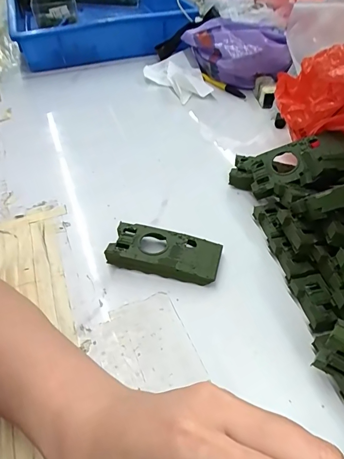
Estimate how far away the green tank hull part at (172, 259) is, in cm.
35.1
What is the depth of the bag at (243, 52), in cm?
62.3
